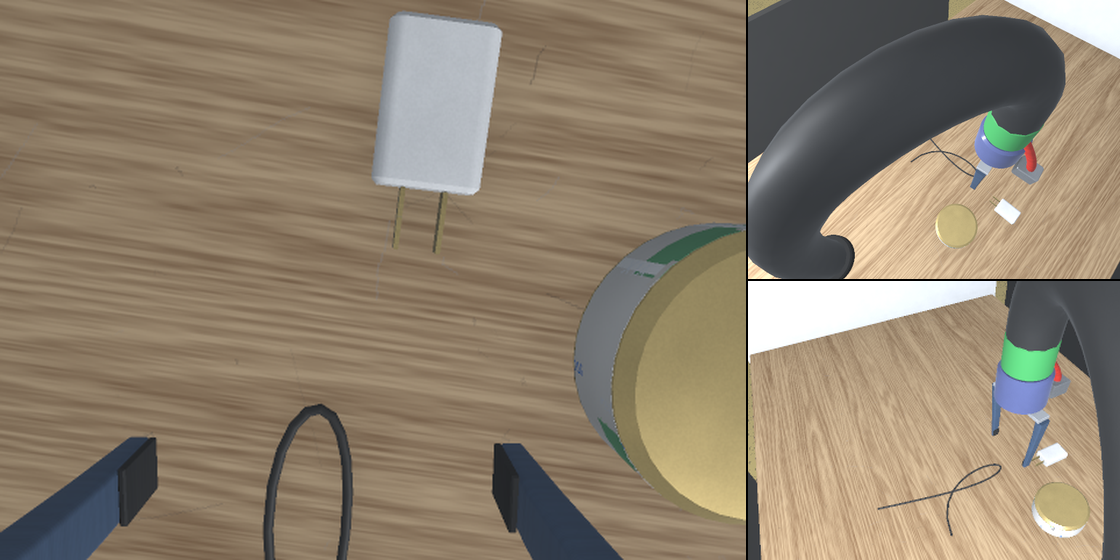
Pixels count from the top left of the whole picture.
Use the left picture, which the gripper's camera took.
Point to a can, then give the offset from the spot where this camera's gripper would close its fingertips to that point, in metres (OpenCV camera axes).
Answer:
[674,366], offset (0.090, -0.019, 0.020)

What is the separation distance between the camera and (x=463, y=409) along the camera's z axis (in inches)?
6.85

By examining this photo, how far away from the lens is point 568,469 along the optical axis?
17.8 centimetres

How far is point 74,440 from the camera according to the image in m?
0.173

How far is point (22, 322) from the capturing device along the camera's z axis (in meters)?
0.167

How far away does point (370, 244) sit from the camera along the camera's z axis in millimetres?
166

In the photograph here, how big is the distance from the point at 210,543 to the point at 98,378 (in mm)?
68

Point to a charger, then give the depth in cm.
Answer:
[434, 108], 14.5 cm

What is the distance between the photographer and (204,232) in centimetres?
16.4

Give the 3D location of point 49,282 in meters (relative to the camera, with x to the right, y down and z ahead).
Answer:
(-0.104, 0.001, 0.166)

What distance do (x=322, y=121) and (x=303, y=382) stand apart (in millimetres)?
84

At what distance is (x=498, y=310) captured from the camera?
0.556 ft

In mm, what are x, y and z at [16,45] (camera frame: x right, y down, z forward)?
(-107, -70, 156)

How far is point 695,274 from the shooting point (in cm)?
13.4

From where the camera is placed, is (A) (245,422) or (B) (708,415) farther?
(A) (245,422)

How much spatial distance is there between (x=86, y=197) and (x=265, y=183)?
0.184ft
